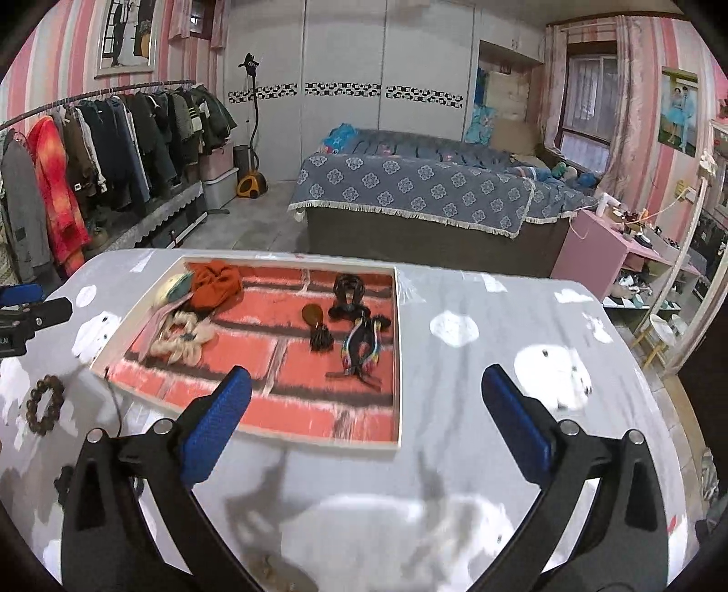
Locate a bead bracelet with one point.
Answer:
[43,403]

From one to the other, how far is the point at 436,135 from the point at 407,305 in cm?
327.6

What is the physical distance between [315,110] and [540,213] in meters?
2.714

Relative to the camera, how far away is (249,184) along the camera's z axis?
2863 mm

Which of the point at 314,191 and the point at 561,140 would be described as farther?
the point at 561,140

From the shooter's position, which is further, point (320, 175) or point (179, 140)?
point (179, 140)

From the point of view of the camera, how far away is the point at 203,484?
0.162 metres

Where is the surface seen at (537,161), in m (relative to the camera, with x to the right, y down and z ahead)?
(1.963, -1.442, 2.488)

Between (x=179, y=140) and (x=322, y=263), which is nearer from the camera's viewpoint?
(x=322, y=263)

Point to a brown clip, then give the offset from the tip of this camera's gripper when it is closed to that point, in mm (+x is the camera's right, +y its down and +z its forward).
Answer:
(314, 317), offset (-58, -5, 196)

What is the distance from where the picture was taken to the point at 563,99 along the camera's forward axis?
201.1 centimetres

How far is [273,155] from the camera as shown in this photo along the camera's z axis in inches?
122.58

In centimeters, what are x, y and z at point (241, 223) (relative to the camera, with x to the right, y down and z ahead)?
(-109.9, -59.6, 232.9)

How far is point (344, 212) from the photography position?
148.0 cm

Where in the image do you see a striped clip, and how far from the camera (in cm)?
(360, 346), 27.5 cm

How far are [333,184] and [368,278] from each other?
3.729ft

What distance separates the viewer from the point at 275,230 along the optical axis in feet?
7.269

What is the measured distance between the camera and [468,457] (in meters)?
0.195

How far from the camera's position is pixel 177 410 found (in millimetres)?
183

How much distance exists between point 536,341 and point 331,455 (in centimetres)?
27.2
